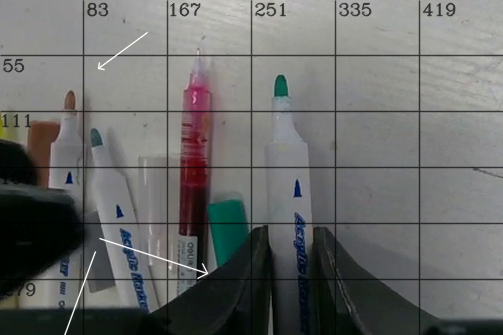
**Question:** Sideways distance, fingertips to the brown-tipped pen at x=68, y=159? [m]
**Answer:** 0.087 m left.

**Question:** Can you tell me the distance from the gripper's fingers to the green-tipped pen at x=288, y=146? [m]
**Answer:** ~0.031 m.

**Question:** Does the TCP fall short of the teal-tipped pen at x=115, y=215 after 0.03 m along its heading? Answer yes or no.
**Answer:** No.

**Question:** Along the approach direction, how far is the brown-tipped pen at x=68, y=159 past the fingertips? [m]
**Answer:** ~0.032 m.

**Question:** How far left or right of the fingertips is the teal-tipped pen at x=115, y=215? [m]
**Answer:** 0.067 m left.

